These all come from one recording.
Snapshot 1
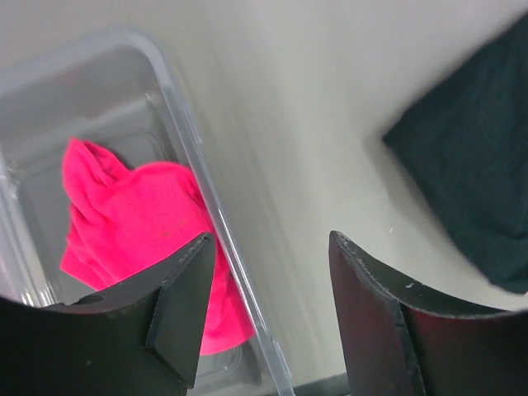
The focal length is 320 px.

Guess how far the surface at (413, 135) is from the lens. 33.1 centimetres
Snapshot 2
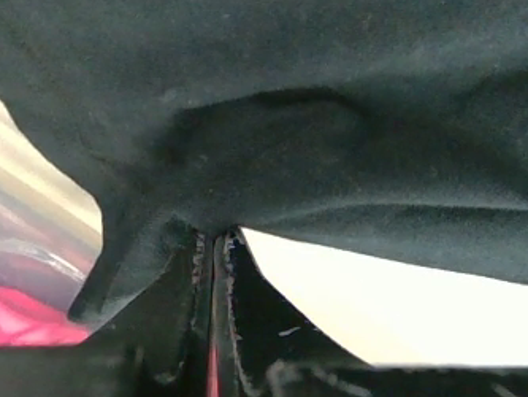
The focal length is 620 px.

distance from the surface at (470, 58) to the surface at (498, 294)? 8.7 centimetres
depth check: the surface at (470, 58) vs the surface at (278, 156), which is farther the surface at (278, 156)
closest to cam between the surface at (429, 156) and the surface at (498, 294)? the surface at (429, 156)
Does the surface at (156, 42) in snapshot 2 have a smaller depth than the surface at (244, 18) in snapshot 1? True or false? true
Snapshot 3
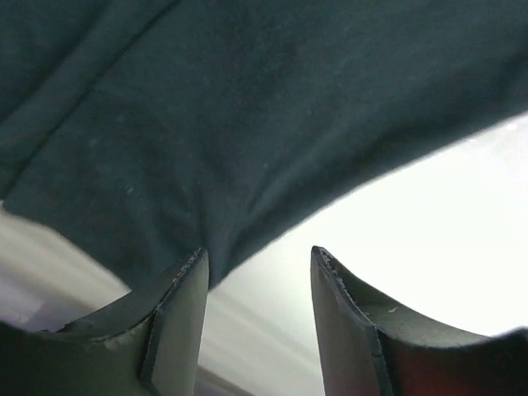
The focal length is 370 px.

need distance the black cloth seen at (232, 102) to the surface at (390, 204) 10.1 centimetres
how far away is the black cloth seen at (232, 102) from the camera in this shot 16.9 centimetres
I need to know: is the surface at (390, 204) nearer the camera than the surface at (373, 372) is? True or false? false
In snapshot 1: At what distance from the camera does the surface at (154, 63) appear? 27.7 centimetres
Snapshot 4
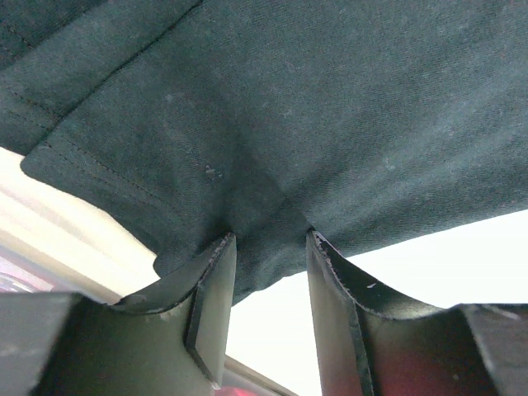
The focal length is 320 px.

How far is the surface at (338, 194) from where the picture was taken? 12.9 centimetres
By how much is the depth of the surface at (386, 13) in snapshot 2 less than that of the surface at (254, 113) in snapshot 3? 5.6 centimetres
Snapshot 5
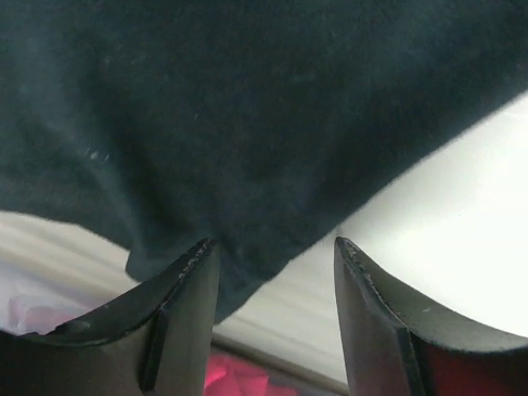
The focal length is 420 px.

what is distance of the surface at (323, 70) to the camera 10.2 centimetres
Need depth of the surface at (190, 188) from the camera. 14.0 centimetres
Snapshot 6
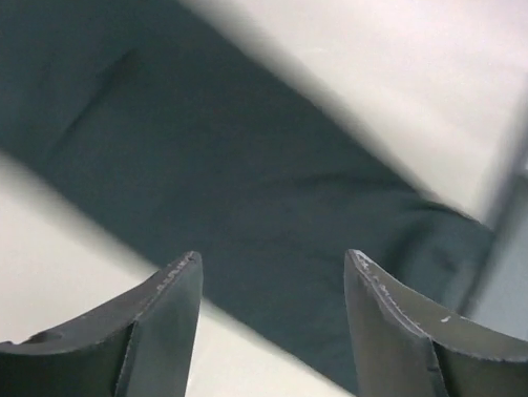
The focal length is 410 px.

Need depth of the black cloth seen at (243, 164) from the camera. 39.9 centimetres
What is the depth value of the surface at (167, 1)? 39.9 centimetres
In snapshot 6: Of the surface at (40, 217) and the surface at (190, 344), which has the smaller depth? the surface at (190, 344)
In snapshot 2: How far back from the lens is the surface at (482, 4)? 11.1 centimetres
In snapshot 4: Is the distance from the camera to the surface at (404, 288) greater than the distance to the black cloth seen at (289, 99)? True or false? true
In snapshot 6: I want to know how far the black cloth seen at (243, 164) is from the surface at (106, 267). 16.2 centimetres
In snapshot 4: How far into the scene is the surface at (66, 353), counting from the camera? 3.4 centimetres
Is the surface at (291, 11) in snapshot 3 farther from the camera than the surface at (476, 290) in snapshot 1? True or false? false
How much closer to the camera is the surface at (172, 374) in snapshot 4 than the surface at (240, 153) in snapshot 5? 6.2 centimetres
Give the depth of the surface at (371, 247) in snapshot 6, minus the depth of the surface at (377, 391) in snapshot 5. 32.1 centimetres
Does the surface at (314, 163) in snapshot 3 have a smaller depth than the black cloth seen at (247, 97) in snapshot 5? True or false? false
